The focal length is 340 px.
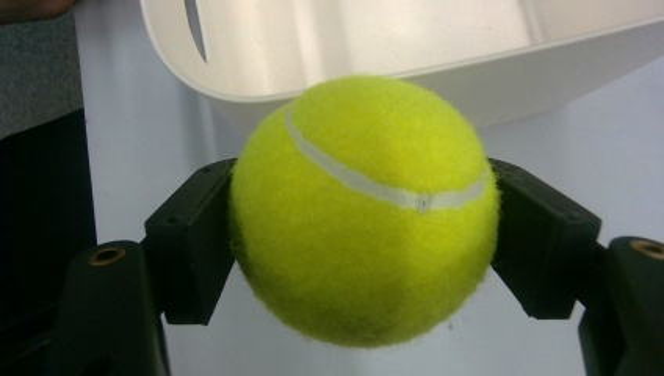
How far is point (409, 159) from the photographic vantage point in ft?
0.227

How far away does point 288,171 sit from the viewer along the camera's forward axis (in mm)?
72

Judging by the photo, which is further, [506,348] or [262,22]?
[262,22]

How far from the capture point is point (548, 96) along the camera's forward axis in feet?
0.628

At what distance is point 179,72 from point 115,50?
217 mm

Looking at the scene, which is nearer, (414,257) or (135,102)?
(414,257)

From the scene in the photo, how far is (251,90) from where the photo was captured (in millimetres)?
261

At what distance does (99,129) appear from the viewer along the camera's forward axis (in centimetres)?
26.2

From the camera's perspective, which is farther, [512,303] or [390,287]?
[512,303]

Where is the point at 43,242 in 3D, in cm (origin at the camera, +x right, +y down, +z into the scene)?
(-30.0, 5.7, 35.2)

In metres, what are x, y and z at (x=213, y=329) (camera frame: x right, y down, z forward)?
(-0.083, 0.100, 0.240)

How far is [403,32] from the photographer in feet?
0.876

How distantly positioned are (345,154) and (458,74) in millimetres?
68

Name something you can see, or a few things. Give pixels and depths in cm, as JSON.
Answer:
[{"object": "yellow-green tennis ball", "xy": [364, 212], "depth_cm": 6.7}]

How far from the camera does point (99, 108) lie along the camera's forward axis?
26.4 centimetres

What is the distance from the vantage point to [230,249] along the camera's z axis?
8.8 centimetres

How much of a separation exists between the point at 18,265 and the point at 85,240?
0.237 ft

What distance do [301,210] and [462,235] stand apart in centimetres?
3.5
